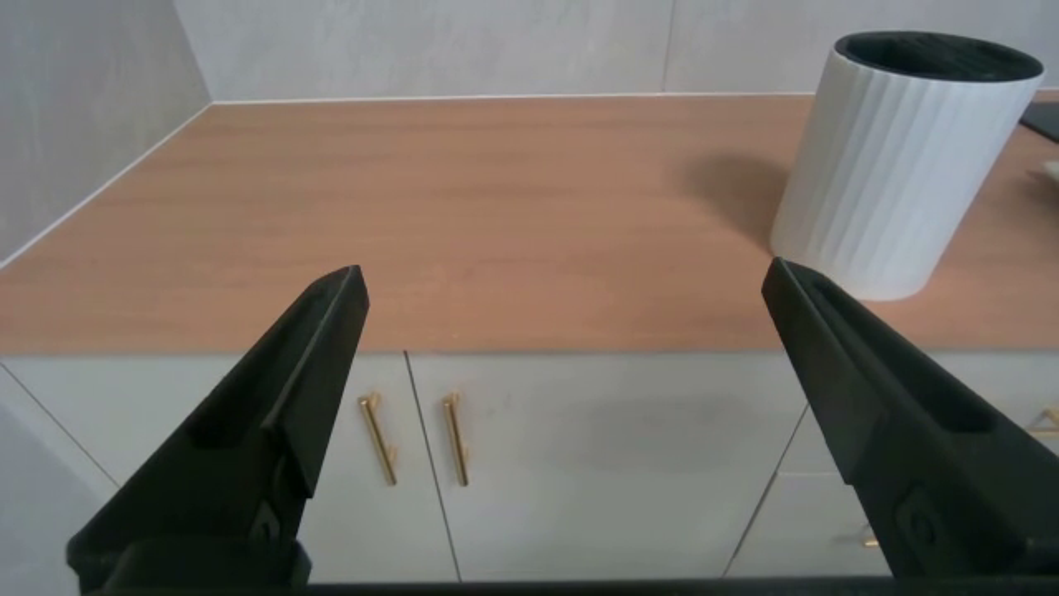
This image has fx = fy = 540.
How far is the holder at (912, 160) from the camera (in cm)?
42.3
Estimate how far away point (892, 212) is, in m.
0.44
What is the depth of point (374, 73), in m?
0.91
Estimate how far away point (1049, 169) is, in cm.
70.2
